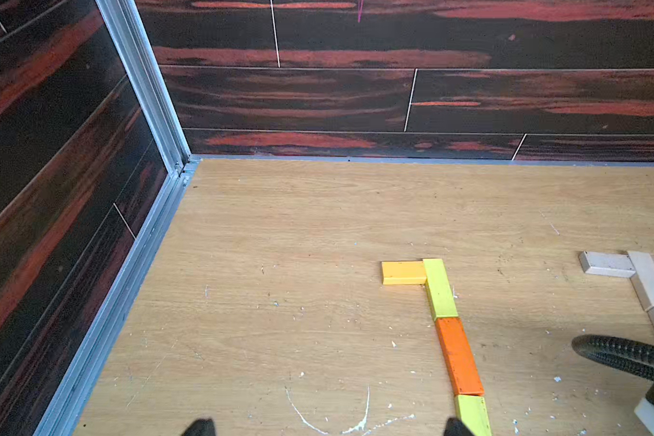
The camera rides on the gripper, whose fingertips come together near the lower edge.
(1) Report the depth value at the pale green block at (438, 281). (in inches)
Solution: ~17.4 in
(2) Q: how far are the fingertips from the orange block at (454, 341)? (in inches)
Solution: ~13.4 in
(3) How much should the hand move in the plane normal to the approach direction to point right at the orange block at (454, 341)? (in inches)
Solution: right by 6.4 in, down by 7.0 in
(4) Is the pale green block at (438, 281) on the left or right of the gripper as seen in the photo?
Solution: right
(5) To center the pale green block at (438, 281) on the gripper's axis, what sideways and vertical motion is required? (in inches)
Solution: right by 6.4 in, down by 5.7 in
